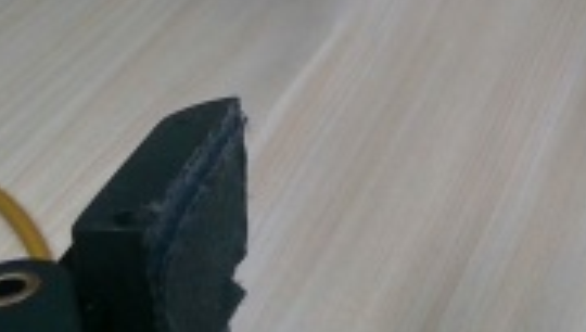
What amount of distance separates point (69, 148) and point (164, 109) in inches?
1.29

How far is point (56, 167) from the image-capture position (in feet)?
0.80

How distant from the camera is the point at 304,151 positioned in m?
0.24

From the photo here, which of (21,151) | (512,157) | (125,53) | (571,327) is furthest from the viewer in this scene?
(125,53)

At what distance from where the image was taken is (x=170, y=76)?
261 mm

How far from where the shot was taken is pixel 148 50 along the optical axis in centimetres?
26.9

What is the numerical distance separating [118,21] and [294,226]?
0.381 feet

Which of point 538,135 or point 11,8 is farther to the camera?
point 11,8

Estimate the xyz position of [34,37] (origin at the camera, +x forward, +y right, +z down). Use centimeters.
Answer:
(27.9, -9.7, -4.9)

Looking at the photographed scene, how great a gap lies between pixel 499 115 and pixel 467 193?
0.03 m

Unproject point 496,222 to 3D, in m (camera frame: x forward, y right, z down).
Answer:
(0.214, 0.063, 0.018)

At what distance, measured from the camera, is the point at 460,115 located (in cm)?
23.8

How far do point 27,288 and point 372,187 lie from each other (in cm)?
16.1

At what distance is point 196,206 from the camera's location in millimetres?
84

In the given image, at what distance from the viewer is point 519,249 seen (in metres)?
0.21

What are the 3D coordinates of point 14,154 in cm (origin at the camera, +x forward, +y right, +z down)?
(24.7, -9.0, -0.4)

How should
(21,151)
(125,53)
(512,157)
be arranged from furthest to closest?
(125,53)
(21,151)
(512,157)

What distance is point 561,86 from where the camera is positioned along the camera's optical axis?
9.46 inches

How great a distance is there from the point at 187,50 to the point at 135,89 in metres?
0.02

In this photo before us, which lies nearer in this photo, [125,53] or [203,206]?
[203,206]

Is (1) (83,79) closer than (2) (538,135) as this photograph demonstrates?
No

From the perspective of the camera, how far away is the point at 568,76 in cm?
24.3

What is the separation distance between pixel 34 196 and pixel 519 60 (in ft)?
0.56
